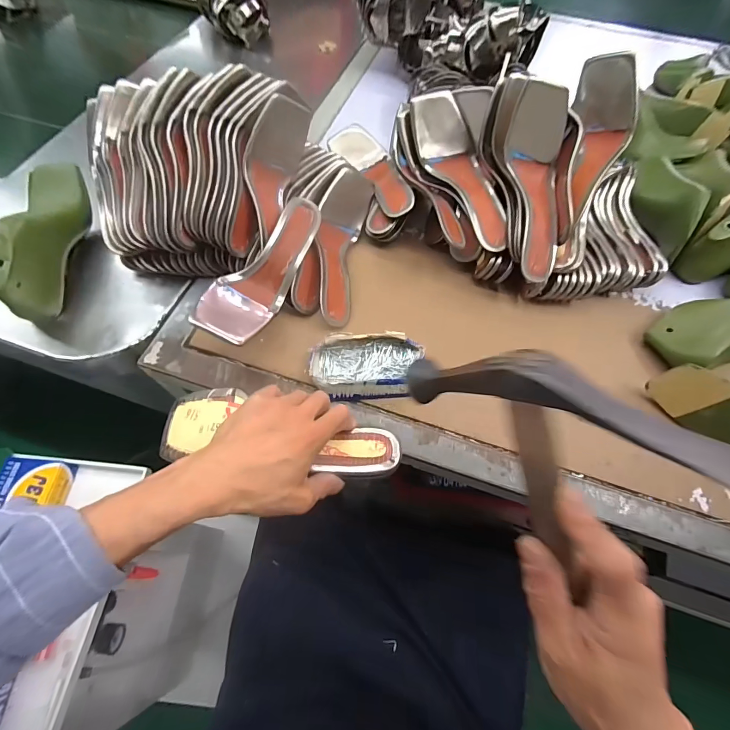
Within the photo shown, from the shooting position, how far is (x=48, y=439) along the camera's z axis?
123.7 cm

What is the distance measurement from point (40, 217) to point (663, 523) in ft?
2.630

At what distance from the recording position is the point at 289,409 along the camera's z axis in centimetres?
31.9

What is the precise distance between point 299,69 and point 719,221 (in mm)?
923

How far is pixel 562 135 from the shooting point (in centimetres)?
45.7

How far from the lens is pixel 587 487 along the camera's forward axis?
15.50 inches

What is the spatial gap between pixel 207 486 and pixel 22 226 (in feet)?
1.399

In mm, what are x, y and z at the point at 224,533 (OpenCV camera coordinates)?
(-356, 428, 931)

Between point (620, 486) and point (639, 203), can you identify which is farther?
point (639, 203)

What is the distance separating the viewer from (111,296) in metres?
0.549

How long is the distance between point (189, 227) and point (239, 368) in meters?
0.185

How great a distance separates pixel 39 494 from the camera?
451 millimetres

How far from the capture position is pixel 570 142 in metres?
0.466

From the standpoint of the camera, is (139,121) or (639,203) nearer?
(139,121)

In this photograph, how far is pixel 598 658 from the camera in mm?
184

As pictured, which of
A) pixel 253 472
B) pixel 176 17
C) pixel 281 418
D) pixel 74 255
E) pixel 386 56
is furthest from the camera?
pixel 176 17

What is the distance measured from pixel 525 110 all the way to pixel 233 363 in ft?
1.544

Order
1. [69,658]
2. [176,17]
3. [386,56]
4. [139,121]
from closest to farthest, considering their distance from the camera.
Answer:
[69,658], [139,121], [386,56], [176,17]

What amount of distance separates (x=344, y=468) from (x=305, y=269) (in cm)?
27.0

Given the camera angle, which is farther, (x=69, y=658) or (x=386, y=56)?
(x=386, y=56)

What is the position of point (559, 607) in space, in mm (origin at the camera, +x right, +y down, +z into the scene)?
(106, 132, 200)

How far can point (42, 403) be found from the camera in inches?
49.14

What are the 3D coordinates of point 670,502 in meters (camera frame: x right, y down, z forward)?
(0.328, 0.147, 0.394)
